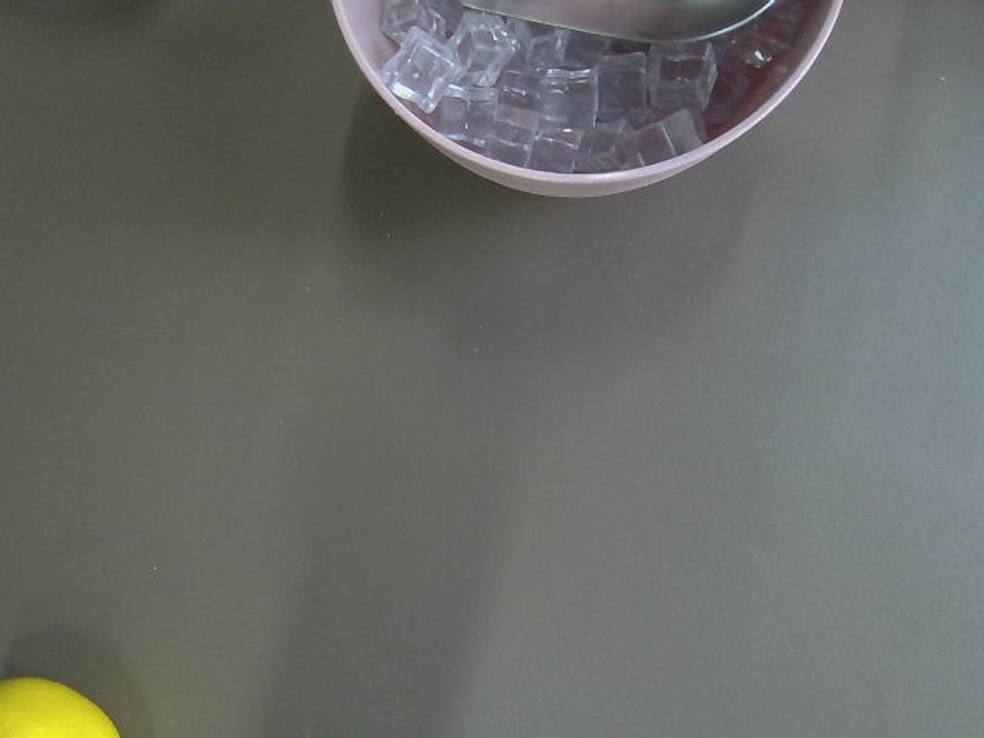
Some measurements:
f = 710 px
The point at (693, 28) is 3.4 inches above the table.
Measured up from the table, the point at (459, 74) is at 2.3 inches.
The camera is 13.7 inches above the table.
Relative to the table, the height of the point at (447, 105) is 2.2 inches.
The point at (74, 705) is 0.8 inches above the table.
